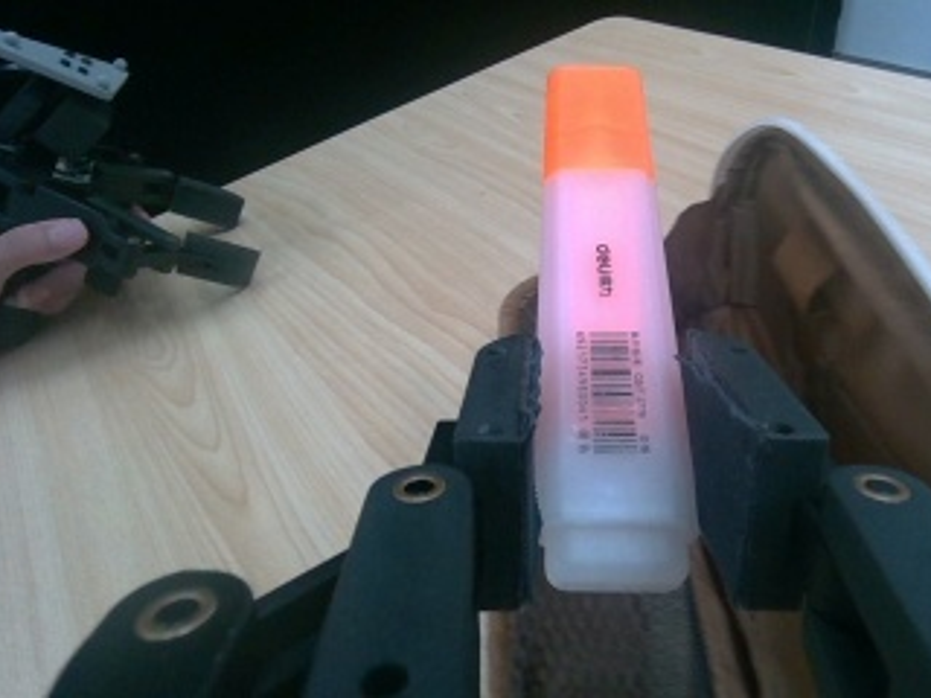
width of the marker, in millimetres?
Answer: 21 mm
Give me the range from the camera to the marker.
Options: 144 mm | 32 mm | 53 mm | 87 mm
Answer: 87 mm
